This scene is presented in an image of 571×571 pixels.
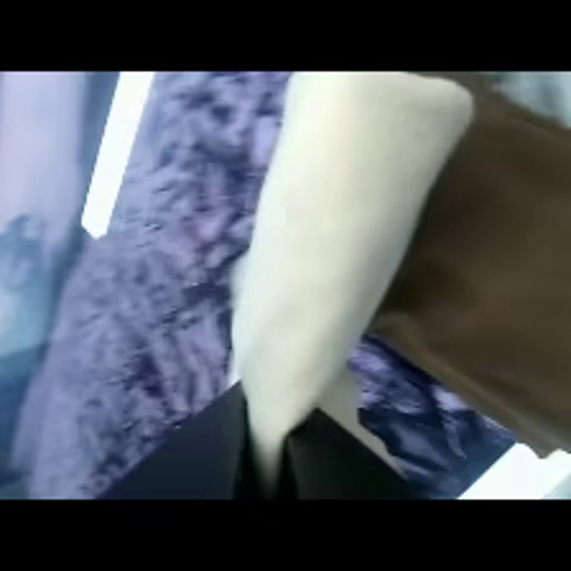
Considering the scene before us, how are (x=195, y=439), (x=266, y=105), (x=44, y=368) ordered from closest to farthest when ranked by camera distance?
(x=195, y=439)
(x=266, y=105)
(x=44, y=368)

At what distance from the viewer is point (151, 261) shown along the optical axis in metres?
0.710

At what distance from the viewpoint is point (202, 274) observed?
0.660m

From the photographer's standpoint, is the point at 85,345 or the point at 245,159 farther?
the point at 85,345

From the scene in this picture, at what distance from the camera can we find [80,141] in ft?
2.500

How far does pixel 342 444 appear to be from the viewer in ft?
0.408

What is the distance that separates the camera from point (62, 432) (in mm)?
931

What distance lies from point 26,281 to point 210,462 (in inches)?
32.89

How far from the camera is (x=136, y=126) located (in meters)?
0.688

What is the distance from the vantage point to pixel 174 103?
63.8 centimetres

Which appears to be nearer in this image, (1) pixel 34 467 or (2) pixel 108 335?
(2) pixel 108 335

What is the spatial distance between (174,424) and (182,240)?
9.37 inches

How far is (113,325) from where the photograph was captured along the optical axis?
0.785 metres

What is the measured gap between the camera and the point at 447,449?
50.5 centimetres

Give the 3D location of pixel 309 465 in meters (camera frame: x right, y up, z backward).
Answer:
(0.012, -0.030, -0.118)

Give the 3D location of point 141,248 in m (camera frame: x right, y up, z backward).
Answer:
(-0.132, 0.084, -0.715)

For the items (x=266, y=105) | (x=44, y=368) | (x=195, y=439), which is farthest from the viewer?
(x=44, y=368)

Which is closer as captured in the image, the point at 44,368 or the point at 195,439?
the point at 195,439

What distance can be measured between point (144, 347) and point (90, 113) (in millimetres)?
304

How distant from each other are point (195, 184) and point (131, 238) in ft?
0.429

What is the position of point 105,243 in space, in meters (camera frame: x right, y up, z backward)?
(-0.186, 0.095, -0.761)

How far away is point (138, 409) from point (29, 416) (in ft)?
1.003

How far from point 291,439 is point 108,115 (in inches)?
26.34
